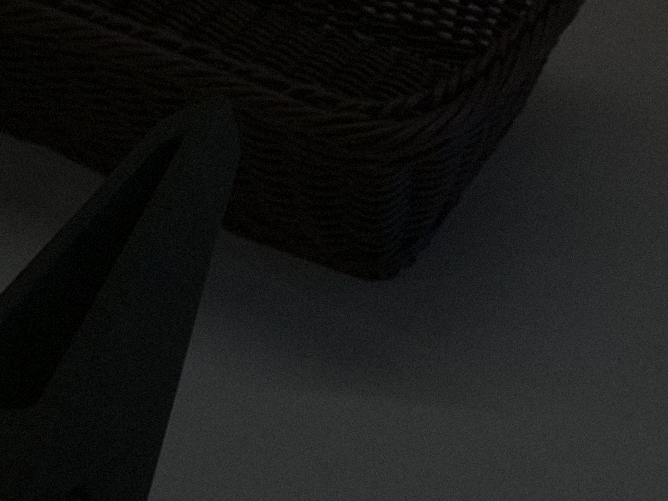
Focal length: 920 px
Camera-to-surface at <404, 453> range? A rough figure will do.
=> 0.30 m
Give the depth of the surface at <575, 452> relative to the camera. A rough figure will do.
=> 0.29 m
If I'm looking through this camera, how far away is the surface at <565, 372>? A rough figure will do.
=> 0.32 m
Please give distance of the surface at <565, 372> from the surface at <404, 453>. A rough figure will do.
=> 0.06 m
